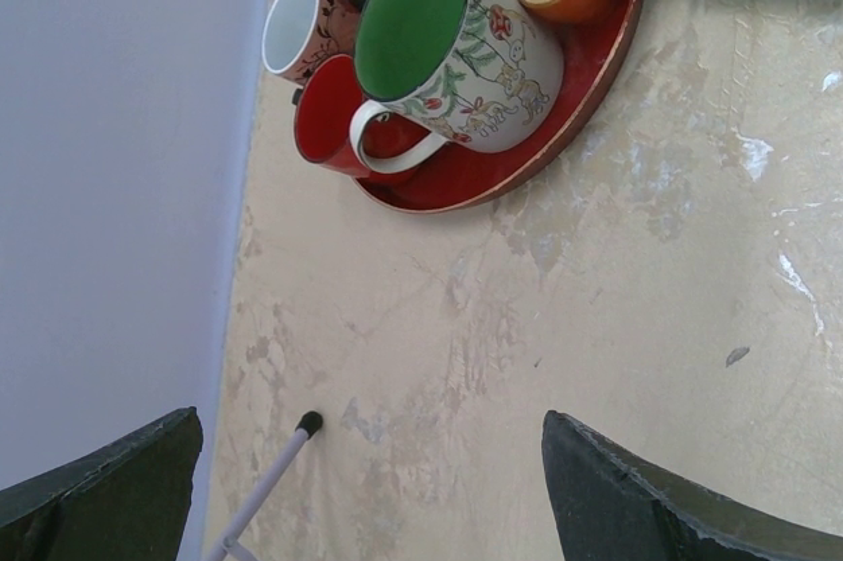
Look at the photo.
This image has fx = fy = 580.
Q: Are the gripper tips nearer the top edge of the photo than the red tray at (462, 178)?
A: No.
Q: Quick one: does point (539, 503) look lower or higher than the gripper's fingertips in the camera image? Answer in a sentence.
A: In the camera image, point (539, 503) appears lower than the gripper's fingertips.
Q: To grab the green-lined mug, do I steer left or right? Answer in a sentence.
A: Pretty sure it's right.
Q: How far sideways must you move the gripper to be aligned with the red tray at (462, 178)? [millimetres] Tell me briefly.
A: Just about 57 millimetres to the right.
